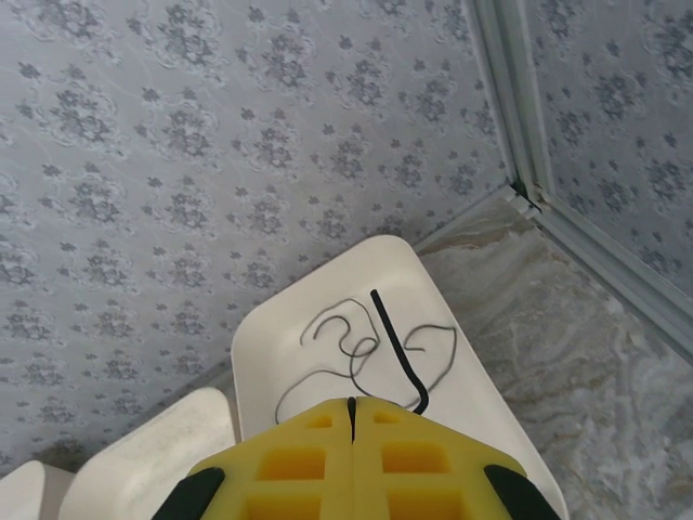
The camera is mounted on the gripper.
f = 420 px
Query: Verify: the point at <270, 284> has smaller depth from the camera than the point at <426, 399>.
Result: no
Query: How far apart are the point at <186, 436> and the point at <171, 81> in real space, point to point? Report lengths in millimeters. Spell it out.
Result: four hundred thirty-one millimetres
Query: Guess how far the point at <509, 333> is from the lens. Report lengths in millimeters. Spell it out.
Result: four hundred fifty-three millimetres
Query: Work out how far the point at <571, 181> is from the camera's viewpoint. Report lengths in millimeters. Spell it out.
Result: five hundred sixteen millimetres
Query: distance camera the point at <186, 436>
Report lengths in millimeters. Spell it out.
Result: five hundred fifty millimetres
